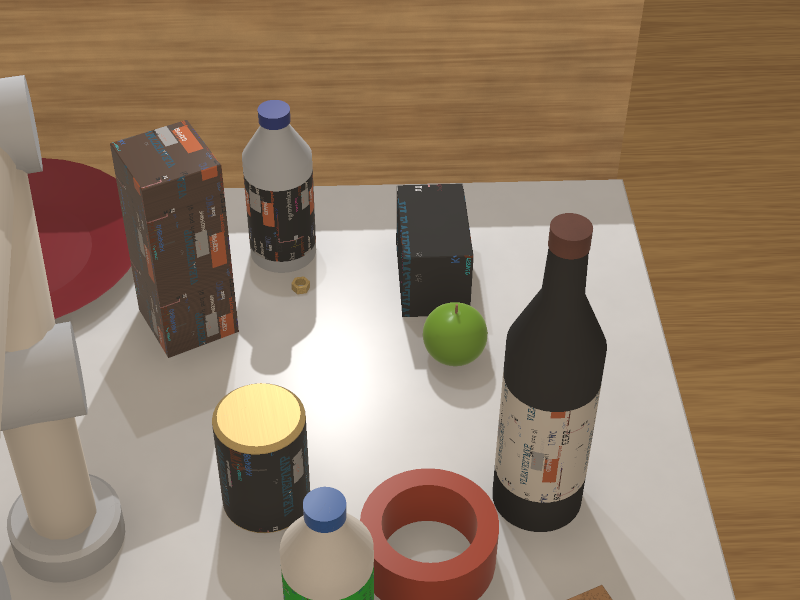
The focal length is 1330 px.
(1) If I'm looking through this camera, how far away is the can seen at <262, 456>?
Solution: 40.6 inches
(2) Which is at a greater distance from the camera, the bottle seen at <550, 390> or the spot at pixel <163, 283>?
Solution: The spot at pixel <163, 283>
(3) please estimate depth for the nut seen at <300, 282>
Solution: 51.9 inches
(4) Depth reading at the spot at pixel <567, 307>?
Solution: 37.7 inches
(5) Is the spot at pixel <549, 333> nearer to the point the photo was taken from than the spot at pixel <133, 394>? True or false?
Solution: True
